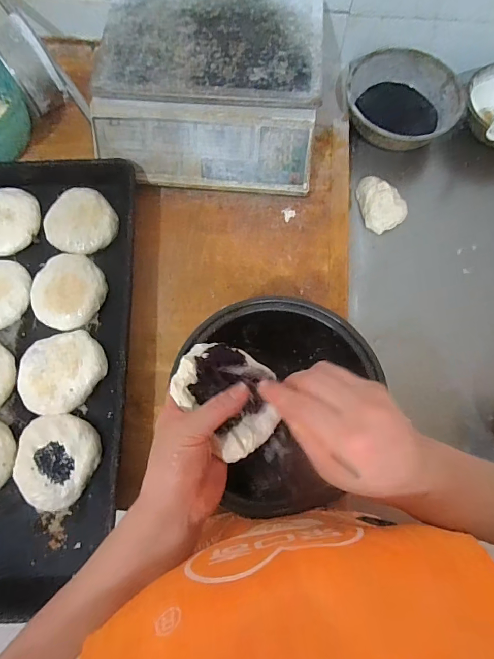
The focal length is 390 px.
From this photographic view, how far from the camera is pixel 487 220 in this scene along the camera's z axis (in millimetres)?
696

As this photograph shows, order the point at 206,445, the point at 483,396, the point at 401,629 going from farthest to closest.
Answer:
the point at 483,396, the point at 206,445, the point at 401,629

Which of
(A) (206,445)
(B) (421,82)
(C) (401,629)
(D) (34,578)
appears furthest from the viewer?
(B) (421,82)

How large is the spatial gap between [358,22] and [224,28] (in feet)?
0.858

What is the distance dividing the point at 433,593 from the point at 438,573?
17 mm

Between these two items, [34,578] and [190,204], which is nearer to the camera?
[34,578]

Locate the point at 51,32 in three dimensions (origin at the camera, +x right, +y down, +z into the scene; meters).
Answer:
(-0.377, -0.571, 0.763)

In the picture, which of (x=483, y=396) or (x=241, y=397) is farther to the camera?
(x=483, y=396)

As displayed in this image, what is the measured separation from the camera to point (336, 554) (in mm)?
245

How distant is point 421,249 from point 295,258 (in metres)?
0.220

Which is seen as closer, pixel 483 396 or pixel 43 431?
pixel 43 431

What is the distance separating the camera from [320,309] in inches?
17.75

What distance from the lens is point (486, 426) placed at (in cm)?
57.2

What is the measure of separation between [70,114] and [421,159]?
0.655 m

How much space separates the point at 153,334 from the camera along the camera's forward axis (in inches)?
22.61

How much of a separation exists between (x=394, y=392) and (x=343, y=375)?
34.3 centimetres

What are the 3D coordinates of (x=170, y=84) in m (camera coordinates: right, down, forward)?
(-0.112, -0.356, 0.577)

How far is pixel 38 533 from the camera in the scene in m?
0.478

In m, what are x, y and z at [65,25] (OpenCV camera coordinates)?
(-0.336, -0.562, 0.733)

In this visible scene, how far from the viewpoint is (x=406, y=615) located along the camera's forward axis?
0.192 m

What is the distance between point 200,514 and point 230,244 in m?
0.416

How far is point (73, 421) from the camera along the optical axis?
50.9 cm

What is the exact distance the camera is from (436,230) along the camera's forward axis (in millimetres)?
680
